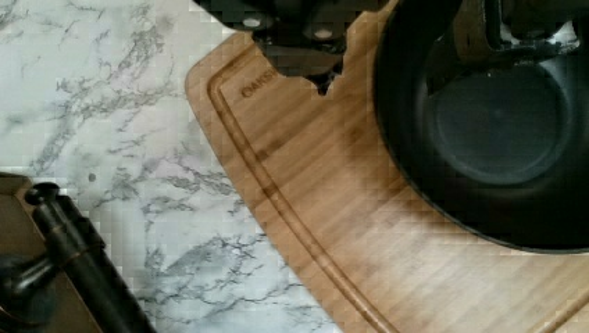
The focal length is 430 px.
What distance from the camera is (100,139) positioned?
329 mm

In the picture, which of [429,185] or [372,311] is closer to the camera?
[429,185]

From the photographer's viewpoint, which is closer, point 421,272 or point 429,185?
point 429,185

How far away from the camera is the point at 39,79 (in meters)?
0.343

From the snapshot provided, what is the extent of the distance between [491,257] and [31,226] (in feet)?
1.011

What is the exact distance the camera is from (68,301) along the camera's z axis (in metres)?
0.261

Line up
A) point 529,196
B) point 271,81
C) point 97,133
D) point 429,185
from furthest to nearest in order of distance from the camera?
point 97,133
point 271,81
point 529,196
point 429,185

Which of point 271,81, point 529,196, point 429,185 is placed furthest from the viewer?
point 271,81

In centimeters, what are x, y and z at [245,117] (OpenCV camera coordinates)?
(-3.9, -3.2, 29.9)

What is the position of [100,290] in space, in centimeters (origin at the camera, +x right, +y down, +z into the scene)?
(-10.4, 6.7, 22.3)

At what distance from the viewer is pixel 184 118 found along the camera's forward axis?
324mm

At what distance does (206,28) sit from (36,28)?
5.66 inches

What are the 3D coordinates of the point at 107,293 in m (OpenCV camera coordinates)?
(-0.101, 0.068, 0.224)

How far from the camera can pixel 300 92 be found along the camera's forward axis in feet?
0.974

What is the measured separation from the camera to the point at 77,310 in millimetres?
267

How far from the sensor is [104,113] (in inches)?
13.07

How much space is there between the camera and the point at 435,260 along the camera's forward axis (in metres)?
0.272

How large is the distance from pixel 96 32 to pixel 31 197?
0.163 metres

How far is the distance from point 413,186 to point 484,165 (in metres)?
0.088

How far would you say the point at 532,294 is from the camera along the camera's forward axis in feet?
0.868

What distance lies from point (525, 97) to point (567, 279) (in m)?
0.117

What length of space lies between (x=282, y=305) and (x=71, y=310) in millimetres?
132

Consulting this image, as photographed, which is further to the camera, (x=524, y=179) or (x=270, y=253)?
(x=270, y=253)
